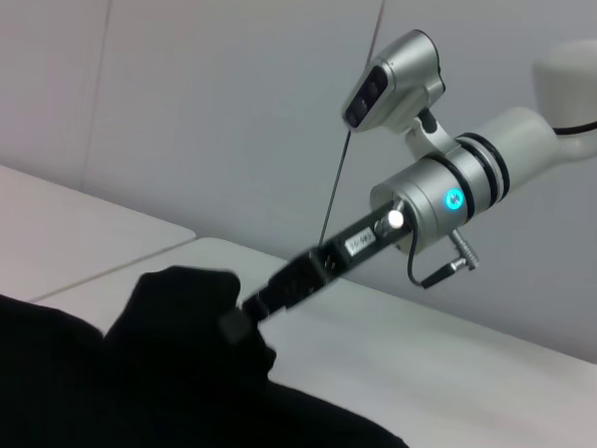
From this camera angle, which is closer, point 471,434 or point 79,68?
point 471,434

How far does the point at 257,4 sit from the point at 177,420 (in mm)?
594

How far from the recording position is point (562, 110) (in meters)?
0.493

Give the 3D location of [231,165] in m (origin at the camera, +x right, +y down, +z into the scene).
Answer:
(-0.096, -0.084, 0.876)

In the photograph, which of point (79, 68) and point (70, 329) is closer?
point (70, 329)

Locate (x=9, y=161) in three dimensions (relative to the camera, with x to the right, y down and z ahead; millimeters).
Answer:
(-448, -97, 958)

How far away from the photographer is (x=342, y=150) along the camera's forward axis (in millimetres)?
831

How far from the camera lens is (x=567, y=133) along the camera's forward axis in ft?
1.630

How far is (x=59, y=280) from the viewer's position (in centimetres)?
60.3

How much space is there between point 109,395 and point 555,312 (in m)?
0.603

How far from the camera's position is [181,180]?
2.951 ft

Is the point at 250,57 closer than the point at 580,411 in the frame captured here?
No

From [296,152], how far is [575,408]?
46.2cm

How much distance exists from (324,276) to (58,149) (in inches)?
25.58

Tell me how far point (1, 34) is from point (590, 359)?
944 mm

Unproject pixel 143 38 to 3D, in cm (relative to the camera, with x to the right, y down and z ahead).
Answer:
(-21.7, -26.0, 86.9)

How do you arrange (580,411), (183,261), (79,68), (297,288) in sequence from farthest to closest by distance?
(79,68), (183,261), (580,411), (297,288)

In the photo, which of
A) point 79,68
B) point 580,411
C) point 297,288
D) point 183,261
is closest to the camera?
point 297,288

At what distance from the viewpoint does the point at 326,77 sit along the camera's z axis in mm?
818

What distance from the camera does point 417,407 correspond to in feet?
1.740

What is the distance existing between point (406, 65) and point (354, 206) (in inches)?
15.07

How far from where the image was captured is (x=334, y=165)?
2.752ft

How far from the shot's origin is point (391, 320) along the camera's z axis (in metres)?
0.724
